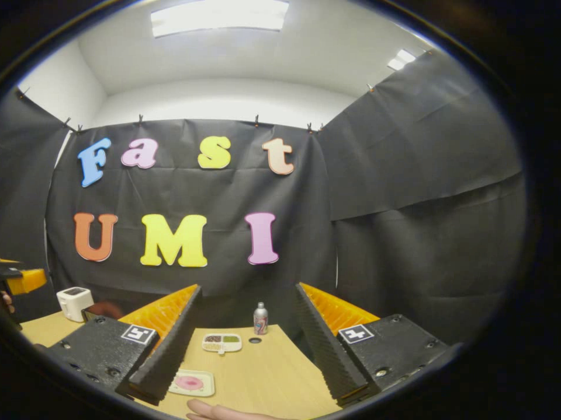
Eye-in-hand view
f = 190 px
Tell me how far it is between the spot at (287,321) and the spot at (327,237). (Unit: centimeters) 59.2 centimeters
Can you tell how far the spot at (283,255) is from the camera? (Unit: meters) 0.965 meters
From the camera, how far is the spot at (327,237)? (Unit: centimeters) 104.0 centimeters
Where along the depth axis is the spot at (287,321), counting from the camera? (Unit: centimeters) 88.7 centimeters
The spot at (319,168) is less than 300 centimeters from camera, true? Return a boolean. true
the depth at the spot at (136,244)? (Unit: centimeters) 72.1 centimeters
